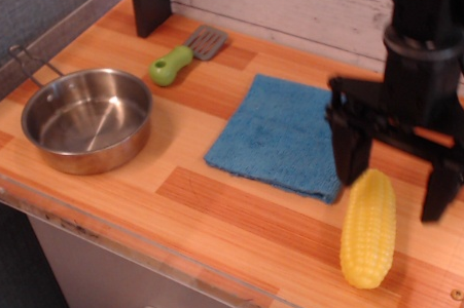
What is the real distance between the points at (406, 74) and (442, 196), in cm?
7.4
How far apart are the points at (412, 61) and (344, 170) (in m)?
0.093
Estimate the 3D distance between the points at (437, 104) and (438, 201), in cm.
5.6
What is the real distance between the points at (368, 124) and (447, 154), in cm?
4.9
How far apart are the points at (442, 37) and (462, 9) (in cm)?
1.7
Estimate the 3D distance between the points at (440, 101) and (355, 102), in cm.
5.1
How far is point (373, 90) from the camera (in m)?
0.359
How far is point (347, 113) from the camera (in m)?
0.366
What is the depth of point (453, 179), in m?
0.337
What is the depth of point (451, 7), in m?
0.296
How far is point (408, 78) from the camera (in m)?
0.325
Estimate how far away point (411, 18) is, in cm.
30.7
